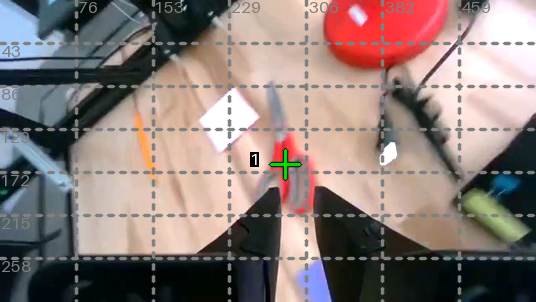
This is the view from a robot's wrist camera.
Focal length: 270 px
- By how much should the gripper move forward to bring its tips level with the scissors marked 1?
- 8.6 inches.
